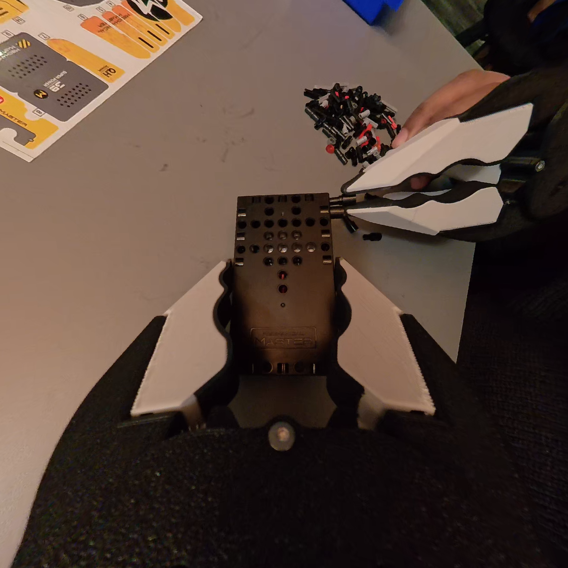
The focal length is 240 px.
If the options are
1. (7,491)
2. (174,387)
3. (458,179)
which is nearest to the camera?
(174,387)

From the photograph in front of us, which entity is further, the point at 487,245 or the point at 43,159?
the point at 487,245

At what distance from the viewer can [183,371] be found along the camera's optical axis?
0.230 feet

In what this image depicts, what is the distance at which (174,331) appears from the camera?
8.3 cm

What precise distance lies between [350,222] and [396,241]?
0.058 metres

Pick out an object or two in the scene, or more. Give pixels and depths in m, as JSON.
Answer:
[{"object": "black box-shaped block", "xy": [282, 276], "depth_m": 0.133}, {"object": "sticker sheet", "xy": [61, 61], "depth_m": 0.149}, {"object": "blue box", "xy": [372, 9], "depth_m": 0.302}, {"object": "grey table", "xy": [184, 184], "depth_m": 0.159}, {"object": "small black pin", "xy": [339, 201], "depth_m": 0.147}]

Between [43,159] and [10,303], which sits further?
[43,159]

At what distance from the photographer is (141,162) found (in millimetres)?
152

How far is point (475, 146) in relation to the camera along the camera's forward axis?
0.131 metres

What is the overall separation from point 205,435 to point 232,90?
0.242 metres

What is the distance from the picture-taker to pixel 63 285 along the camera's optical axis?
0.120 metres

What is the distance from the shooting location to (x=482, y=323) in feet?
0.740

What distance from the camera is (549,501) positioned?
14.2 cm

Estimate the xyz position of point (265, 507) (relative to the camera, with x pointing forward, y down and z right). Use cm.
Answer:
(4.2, 3.9, -0.3)

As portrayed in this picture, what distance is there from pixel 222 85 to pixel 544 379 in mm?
331

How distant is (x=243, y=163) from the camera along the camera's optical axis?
0.597 feet

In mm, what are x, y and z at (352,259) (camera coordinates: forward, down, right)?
(199, -20, 57)

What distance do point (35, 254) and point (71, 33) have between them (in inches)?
6.08
